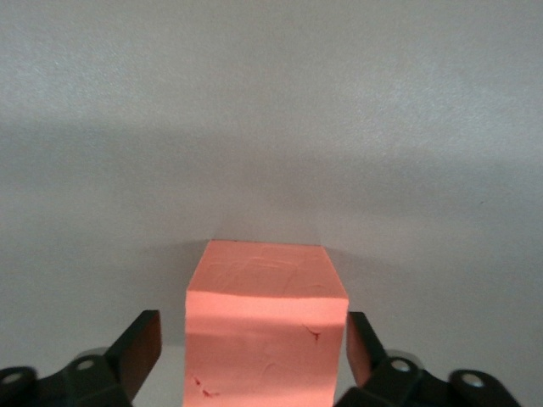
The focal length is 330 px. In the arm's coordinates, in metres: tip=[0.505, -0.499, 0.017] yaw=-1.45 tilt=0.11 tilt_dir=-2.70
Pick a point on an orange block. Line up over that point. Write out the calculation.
Orange block: at (266, 326)
Where the gripper would land: (253, 331)
Error right in the image ≈ 0.006 m
Error up in the image ≈ 0.025 m
Image right, in the arm's axes = (cos(yaw), sin(yaw)) = (cos(-1.45), sin(-1.45)) = (0.121, -0.993)
Image up, in the arm's axes = (-sin(yaw), cos(yaw)) = (0.993, 0.121)
Move = error right × image right + error up × image up = 0.006 × (0.121, -0.993) + 0.025 × (0.993, 0.121) = (0.026, -0.003) m
Goal = tip + move = (0.505, -0.499) + (0.026, -0.003) = (0.531, -0.502) m
Length of the move = √(0.026² + (-0.003)²) = 0.026 m
Lined up already (within 0.02 m)? 0.026 ≥ 0.02, so no
